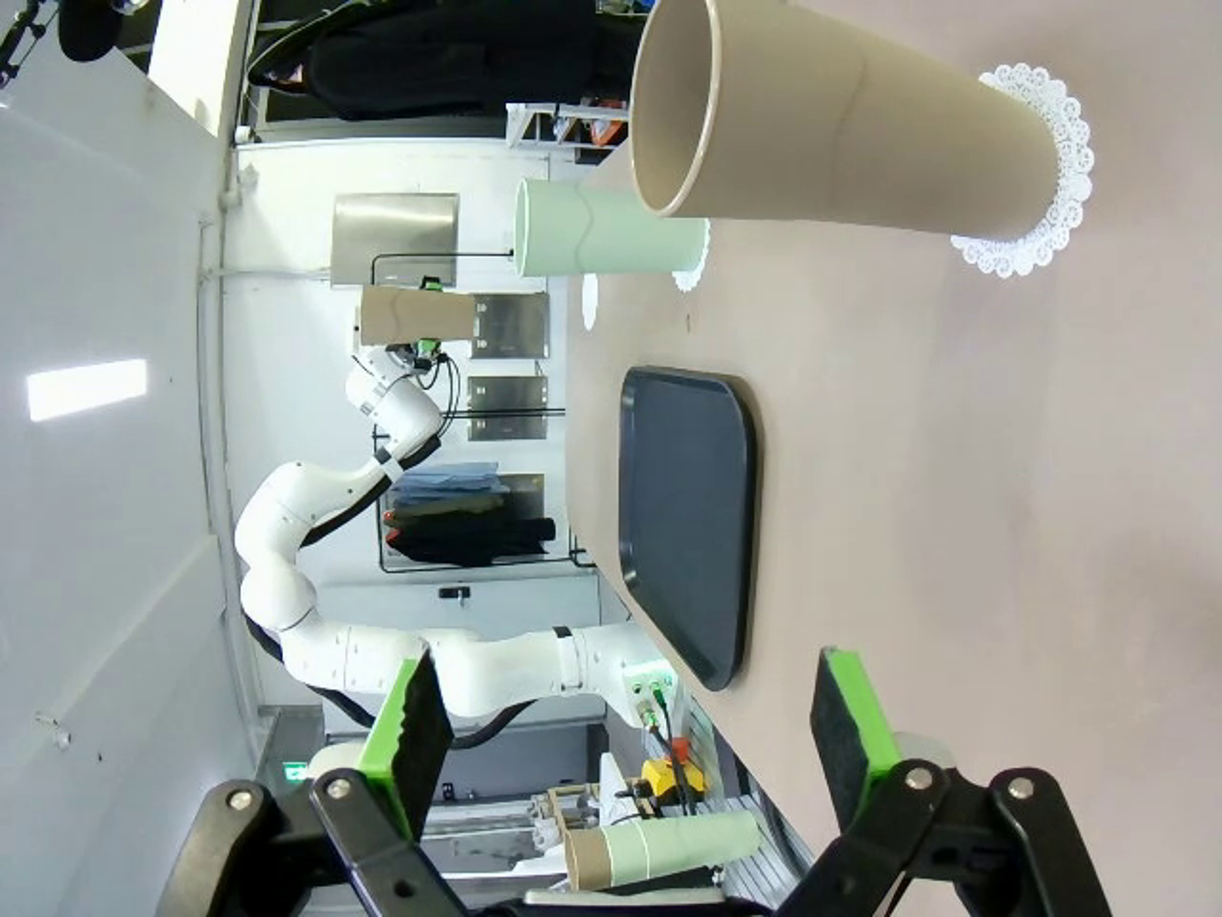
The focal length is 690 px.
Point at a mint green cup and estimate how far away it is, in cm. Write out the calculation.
Position in the image: (602, 226)
Edges: (611, 191), (611, 274)
Apparent size = 274 − 191 = 83 px
Physical size ≈ 7.2 cm
Distance = focal length × physical size / apparent size = 690 × 7.2 / 83 = 59.9 cm
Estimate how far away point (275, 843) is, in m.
0.087
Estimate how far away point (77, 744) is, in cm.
191.7
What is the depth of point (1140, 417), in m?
0.198
